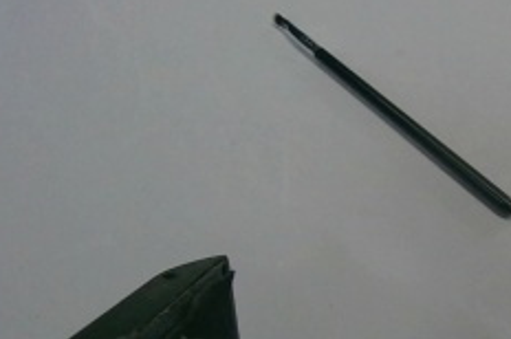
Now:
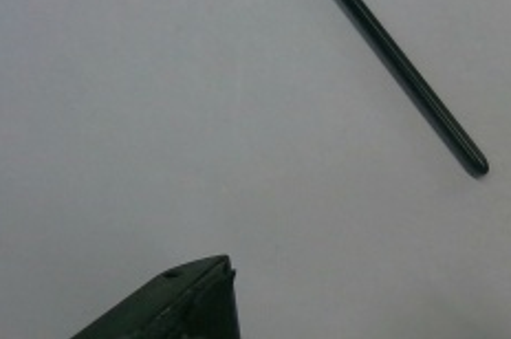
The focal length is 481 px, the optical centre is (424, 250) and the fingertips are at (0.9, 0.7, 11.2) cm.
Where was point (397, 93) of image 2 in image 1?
[423, 161]
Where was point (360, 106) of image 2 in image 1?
[392, 177]
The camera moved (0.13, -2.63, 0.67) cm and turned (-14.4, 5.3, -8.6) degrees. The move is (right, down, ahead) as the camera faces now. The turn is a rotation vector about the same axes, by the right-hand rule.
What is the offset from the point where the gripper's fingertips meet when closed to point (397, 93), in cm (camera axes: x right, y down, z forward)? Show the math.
Match in image 1: (423, 161)
Lens distortion: small
Corrected for the turn = (423, 161) rotated by (14.4, -5.3, 8.6) degrees = (401, 24)
Parallax in y = 24 - 93 = -69 px
Pixels from centre = 24 - 250 = -226 px
Depth = (focal length * move down - pixels from centre * move ahead) / parallax = (481 * (-2.63) - (-226) * 0.67) / (-69) = (-1265.03 - (-151.42)) / (-69) = -1113.61 / (-69) = 16.1 cm
Right of the camera = (x - centre x) * depth / focal length = (397 - 424) * 16.1 / 481 = -0.9 cm
Down from the camera = (y - centre y) * depth / focal length = (93 - 250) * 16.1 / 481 = -5.3 cm
Offset = (right, down, depth) - fingertips = (-0.9, -5.3, 16.1) - (0.9, 0.7, 11.2) = (-1.8, -6.0, 4.9) cm
Would closing now pinch that exact spot? no
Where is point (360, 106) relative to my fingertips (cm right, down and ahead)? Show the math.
Match in image 1: (392, 177)
Lens distortion: small
Corrected for the turn = (392, 177) rotated by (14.4, -5.3, 8.6) degrees = (365, 36)
Parallax in y = 36 - 106 = -70 px
Pixels from centre = 36 - 250 = -214 px
Depth = (focal length * move down - pixels from centre * move ahead) / parallax = (481 * (-2.63) - (-214) * 0.67) / (-70) = (-1265.03 - (-143.38)) / (-70) = -1121.65 / (-70) = 16.0 cm
Right of the camera = (x - centre x) * depth / focal length = (360 - 424) * 16.0 / 481 = -2.1 cm
Down from the camera = (y - centre y) * depth / focal length = (106 - 250) * 16.0 / 481 = -4.8 cm
Offset = (right, down, depth) - fingertips = (-2.1, -4.8, 16.0) - (0.9, 0.7, 11.2) = (-3.0, -5.5, 4.8) cm
Would closing now pinch that exact spot? no
